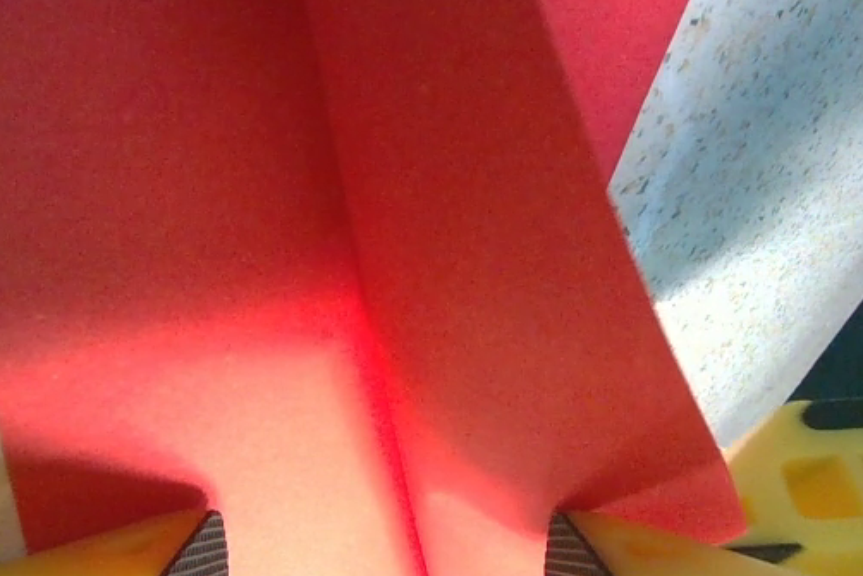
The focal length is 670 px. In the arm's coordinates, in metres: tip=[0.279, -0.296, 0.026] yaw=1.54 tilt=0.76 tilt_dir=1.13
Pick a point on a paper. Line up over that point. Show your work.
Paper: pixel (257, 227)
Going straight down, the gripper lands at: (312, 462)
Offset right in the image ≈ -0.002 m
Offset up in the image ≈ 0.047 m
Image right, in the arm's axes = (cos(yaw), sin(yaw)) = (cos(1.54), sin(1.54)) = (0.031, 1.000)
Image up, in the arm's axes = (-sin(yaw), cos(yaw)) = (-1.000, 0.031)
Move = offset right · image right + offset up · image up = -0.002 · (0.031, 1.000) + 0.047 · (-1.000, 0.031) = (-0.047, -0.001) m
Goal = tip + move = (0.279, -0.296) + (-0.047, -0.001) = (0.232, -0.297) m
Distance to move = √((-0.047)² + (-0.001)²) = 0.047 m
Already lined up (within 0.02 m)? 0.047 ≥ 0.02, so no
